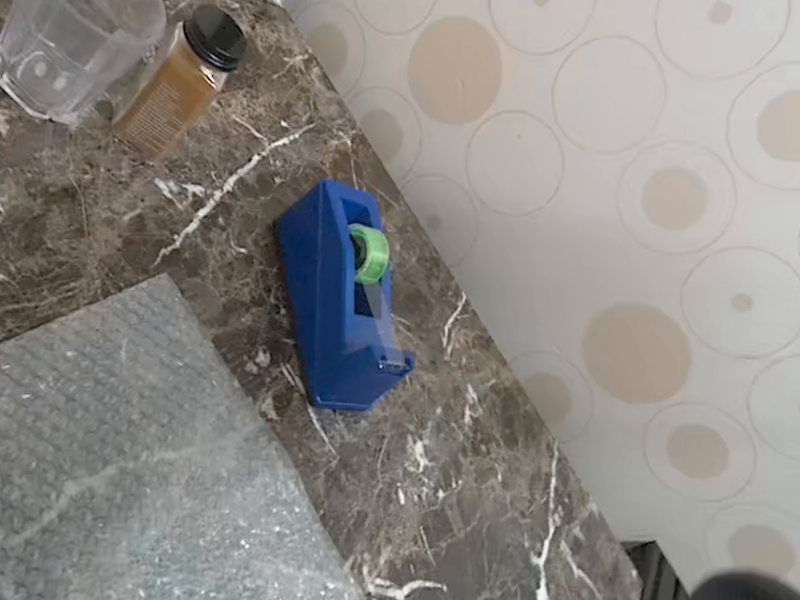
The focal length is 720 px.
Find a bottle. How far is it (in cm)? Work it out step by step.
Location: (204, 55)
Edges: (135, 147), (229, 17)
Size in the image = √((229 - 135)² + (147 - 17)²) = 160 px
Actual size ≈ 10.9 cm
Distance from the camera = focal length × actual size / size in the image = 720 × 10.9 / 160 = 49.0 cm
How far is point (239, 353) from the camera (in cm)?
50.1
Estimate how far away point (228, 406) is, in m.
0.471
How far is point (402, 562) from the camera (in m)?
0.513
